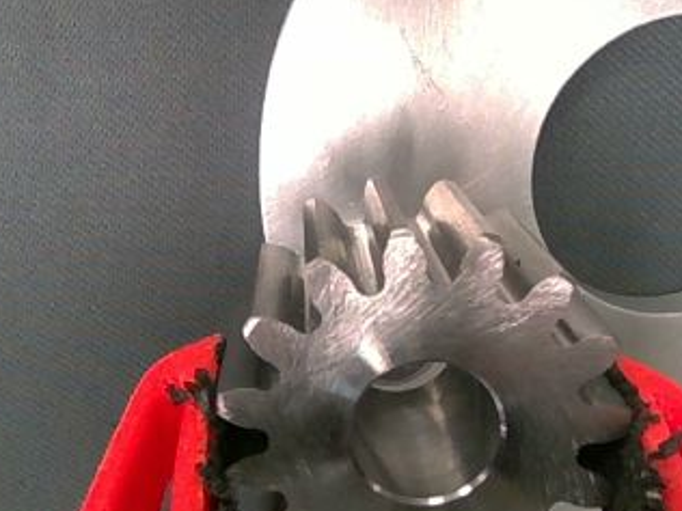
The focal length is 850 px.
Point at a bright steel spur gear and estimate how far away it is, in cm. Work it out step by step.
Location: (434, 399)
Opposite edges: (251, 346), (582, 443)
Span in the image = √((582 - 251)² + (443 - 346)²) = 345 px
True span ≈ 3.5 cm
Depth = focal length × true span / span in the image = 850 × 3.5 / 345 = 8.6 cm
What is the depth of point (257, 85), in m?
0.137
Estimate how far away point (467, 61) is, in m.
0.133
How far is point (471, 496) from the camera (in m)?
0.086
